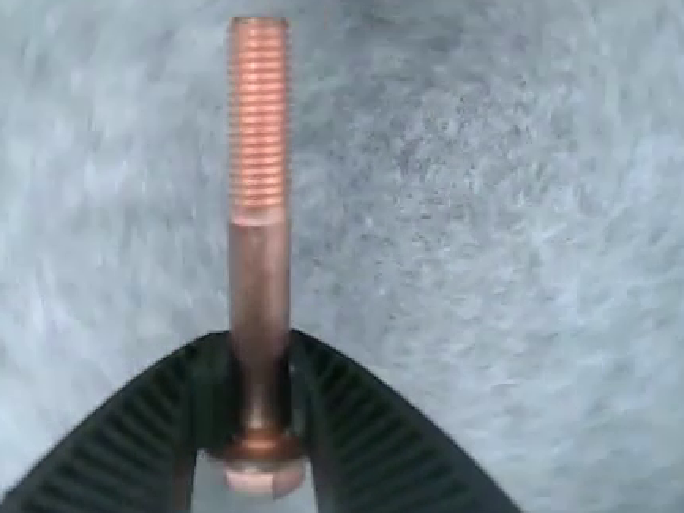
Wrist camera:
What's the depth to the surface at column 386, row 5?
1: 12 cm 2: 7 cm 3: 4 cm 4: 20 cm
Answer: 4
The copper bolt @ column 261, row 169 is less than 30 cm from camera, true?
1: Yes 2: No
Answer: 1
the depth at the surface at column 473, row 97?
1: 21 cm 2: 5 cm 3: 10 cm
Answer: 1
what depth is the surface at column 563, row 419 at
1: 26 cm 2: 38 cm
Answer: 1
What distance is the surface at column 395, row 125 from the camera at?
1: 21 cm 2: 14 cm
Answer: 1
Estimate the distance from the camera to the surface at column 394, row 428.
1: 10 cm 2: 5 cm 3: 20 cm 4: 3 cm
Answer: 1
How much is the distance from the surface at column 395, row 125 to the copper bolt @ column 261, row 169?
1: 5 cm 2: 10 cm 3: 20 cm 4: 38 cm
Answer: 2
